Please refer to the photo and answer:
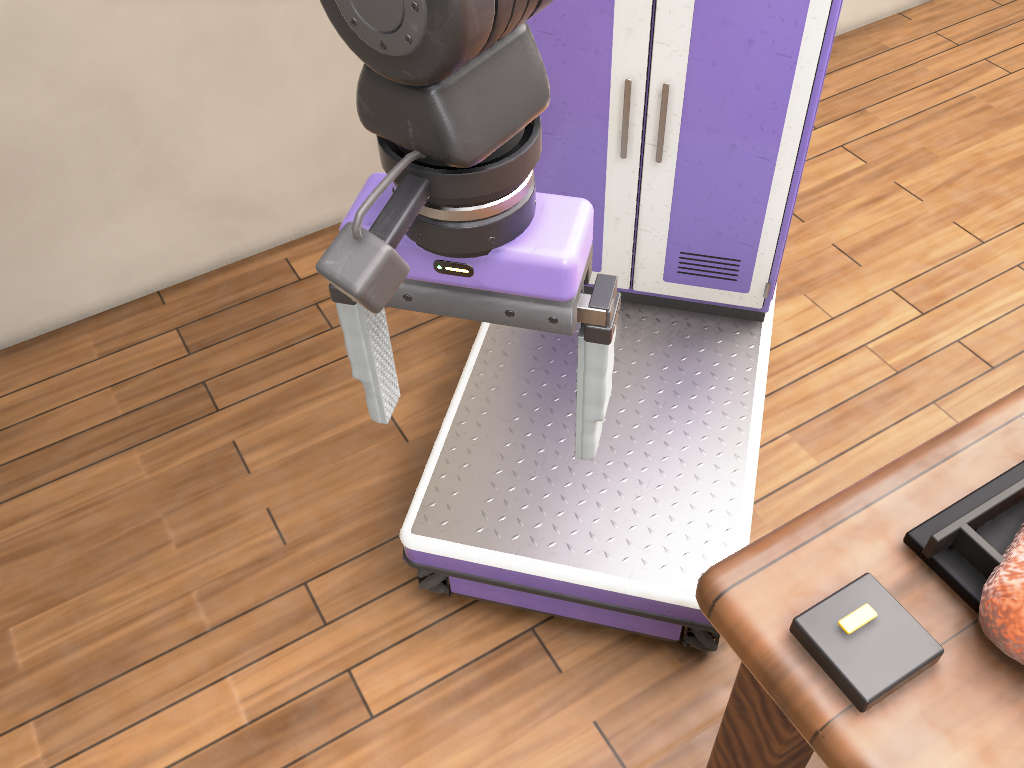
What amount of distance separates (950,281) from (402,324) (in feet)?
3.869

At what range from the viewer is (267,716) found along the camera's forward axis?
4.730 feet

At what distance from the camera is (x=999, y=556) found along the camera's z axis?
709mm

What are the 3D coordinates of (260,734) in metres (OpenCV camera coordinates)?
(-0.379, 0.528, 1.424)

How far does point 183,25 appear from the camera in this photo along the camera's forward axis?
1754 mm

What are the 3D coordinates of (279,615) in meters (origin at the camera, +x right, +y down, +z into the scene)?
(-0.383, 0.381, 1.555)

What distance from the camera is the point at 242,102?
75.33 inches

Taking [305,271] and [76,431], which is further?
[305,271]

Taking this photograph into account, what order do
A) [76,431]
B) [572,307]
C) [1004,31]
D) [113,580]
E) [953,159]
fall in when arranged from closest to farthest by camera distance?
1. [572,307]
2. [113,580]
3. [76,431]
4. [953,159]
5. [1004,31]

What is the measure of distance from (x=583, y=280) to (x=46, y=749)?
1358 mm

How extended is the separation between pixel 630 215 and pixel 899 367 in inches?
26.92

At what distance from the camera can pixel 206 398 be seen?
1.879 metres

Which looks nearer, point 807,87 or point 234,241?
point 807,87

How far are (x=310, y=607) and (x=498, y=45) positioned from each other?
1.336 metres

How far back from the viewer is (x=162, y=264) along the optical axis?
2.060 m

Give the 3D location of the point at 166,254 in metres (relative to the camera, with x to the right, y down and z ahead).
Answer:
(-0.749, -0.281, 2.049)

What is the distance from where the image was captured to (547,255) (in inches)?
16.19

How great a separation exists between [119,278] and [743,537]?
55.70 inches

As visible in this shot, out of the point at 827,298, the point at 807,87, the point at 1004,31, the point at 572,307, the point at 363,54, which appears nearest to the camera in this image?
the point at 363,54

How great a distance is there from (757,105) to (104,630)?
1.319 meters

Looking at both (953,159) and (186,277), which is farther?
(953,159)

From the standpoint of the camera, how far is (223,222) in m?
2.071

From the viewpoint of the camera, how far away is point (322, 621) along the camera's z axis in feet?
5.069
